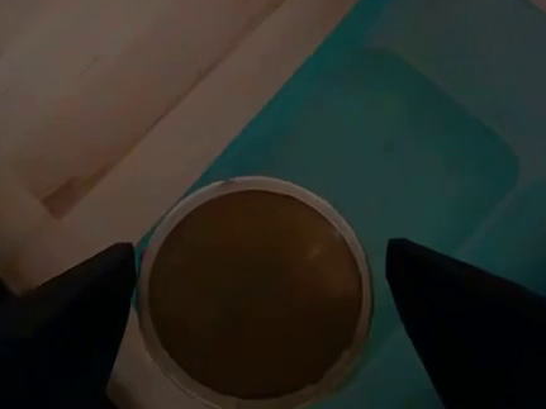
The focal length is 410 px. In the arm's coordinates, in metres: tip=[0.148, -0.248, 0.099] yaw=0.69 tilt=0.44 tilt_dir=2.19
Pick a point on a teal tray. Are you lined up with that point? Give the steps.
Teal tray: at (445, 119)
Going straight down, the gripper lands at: (262, 256)
Offset right in the image ≈ 0.113 m
Offset up in the image ≈ 0.065 m
Image right, in the arm's axes = (cos(yaw), sin(yaw)) = (cos(0.69), sin(0.69)) = (0.771, 0.637)
Image up, in the arm's axes = (-sin(yaw), cos(yaw)) = (-0.637, 0.771)
Move = offset right × image right + offset up × image up = 0.113 × (0.771, 0.637) + 0.065 × (-0.637, 0.771) = (0.046, 0.122) m
New position = tip + move = (0.148, -0.248) + (0.046, 0.122) = (0.194, -0.126) m
Distance to move = √(0.046² + 0.122²) = 0.130 m
Lined up (within 0.02 m)? 0.130 ≥ 0.02, so no
